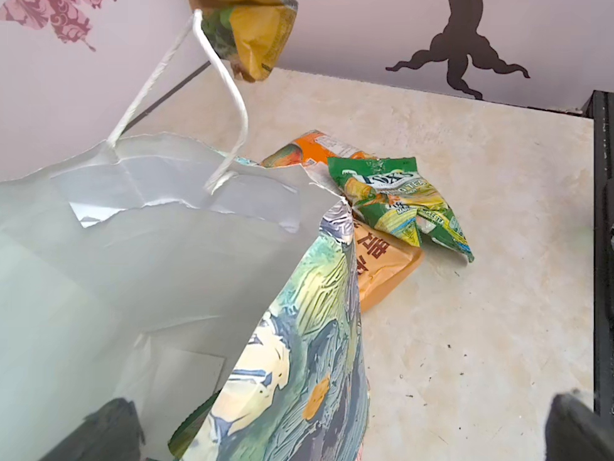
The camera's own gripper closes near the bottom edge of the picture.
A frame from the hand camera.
Prompt: whats the distance gripper tips -> the yellow packet near (249,14)
Measure in centimetres.
Response: around 33.5 cm

